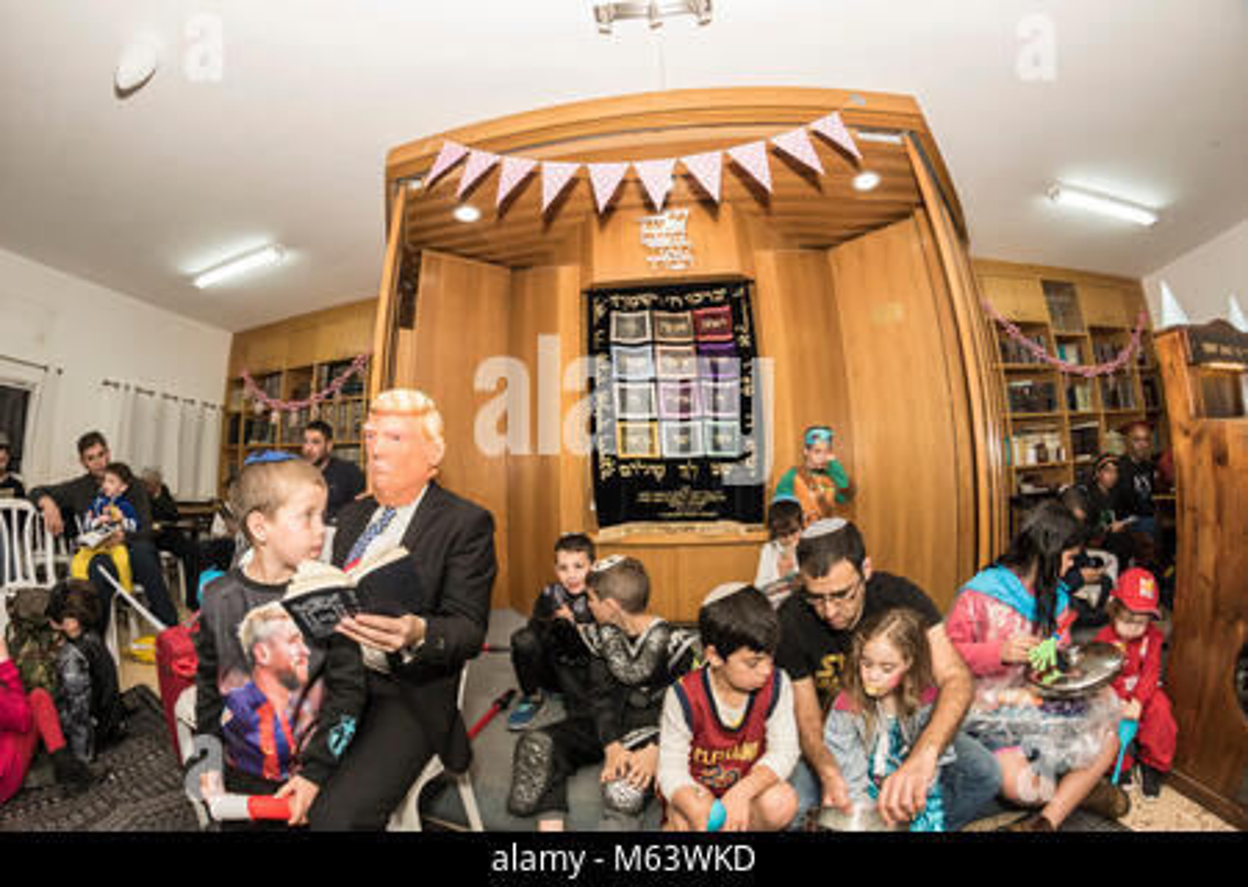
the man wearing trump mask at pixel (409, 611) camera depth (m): 1.405
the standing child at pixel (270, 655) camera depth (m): 1.405
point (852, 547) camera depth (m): 1.514
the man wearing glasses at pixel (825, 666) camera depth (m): 1.635
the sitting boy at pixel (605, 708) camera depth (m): 1.715
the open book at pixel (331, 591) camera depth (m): 1.320
